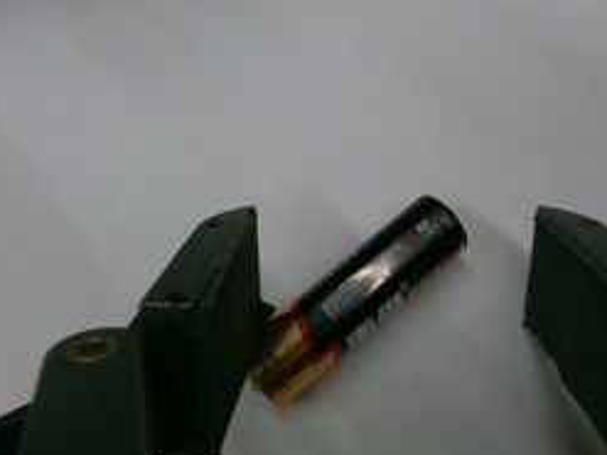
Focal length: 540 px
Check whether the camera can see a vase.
No.
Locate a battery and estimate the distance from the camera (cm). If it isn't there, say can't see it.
[360, 298], 10cm
